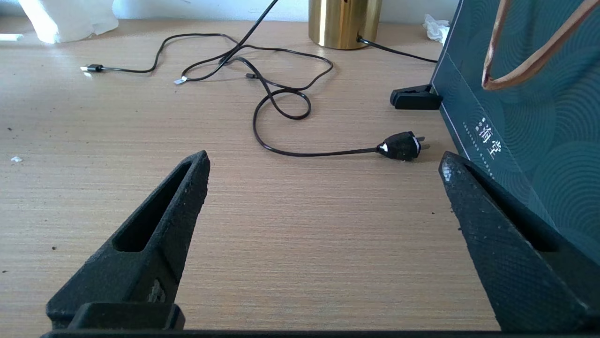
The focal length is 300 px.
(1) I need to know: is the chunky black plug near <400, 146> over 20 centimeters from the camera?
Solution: Yep.
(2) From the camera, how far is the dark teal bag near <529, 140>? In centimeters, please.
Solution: 23.1 centimeters.
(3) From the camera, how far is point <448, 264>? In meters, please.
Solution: 0.244 meters.
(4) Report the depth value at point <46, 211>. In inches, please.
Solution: 11.1 inches.
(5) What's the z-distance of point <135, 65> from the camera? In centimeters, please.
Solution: 46.7 centimeters.
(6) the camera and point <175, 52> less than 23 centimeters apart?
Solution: Nope.
